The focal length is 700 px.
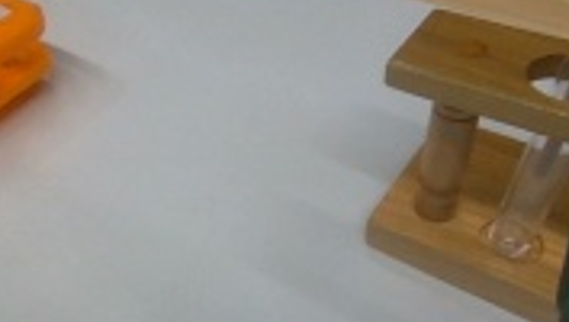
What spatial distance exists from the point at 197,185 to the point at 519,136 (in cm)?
13.5

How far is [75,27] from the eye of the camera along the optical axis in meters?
0.388

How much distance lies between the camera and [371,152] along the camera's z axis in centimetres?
31.0

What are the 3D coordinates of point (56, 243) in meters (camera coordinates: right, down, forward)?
(-0.092, 0.034, 0.273)

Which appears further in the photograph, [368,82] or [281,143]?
[368,82]

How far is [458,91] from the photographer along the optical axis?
0.685ft

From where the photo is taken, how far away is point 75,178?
0.986 feet

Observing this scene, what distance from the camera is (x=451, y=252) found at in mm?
254

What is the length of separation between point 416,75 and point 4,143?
0.658 feet

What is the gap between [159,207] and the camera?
28.8cm

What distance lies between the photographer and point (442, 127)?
0.235 m

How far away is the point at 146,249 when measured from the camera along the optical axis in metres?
0.272

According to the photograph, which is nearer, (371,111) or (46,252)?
(46,252)

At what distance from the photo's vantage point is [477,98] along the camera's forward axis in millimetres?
207

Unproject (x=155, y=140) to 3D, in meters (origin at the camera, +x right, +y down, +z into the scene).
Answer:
(-0.059, -0.010, 0.318)

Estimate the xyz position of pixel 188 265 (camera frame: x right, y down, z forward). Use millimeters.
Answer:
(-37, 40, 266)

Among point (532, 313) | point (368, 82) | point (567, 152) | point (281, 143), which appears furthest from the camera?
point (368, 82)

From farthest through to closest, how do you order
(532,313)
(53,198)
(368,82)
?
1. (368,82)
2. (53,198)
3. (532,313)

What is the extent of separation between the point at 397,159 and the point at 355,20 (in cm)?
10.6

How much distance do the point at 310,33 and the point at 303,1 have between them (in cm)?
3.2

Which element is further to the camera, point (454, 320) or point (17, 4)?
point (17, 4)

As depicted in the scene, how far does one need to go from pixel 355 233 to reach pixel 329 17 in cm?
15.0
